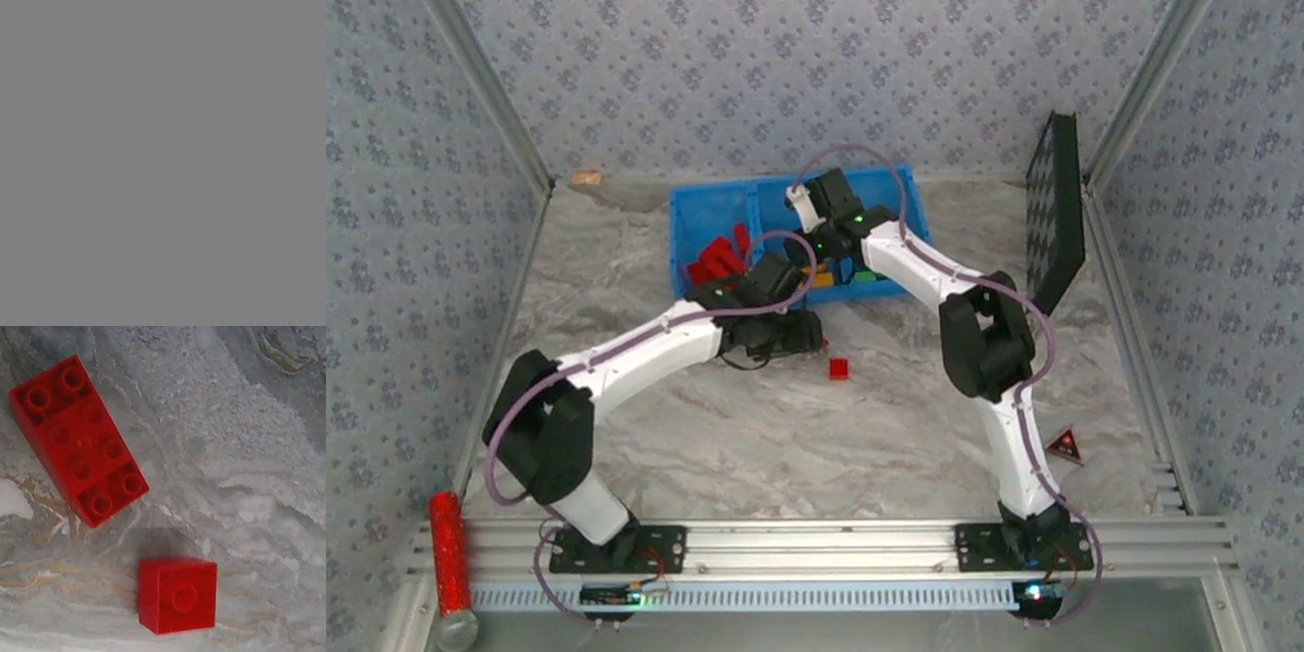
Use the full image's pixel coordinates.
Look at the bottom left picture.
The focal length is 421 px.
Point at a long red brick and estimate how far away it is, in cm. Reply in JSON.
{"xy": [78, 441], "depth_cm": 17.1}
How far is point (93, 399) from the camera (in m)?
0.171
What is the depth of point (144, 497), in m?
0.205
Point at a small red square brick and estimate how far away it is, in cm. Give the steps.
Pixel: (179, 594)
Edge pixels: (138, 596), (216, 596)
Span in the image = 216 - 138 = 78 px
Physical span ~ 3.7 cm
Distance from the camera = focal length * physical span / span in the image = 421 * 3.7 / 78 = 20.0 cm
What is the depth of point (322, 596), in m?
0.254
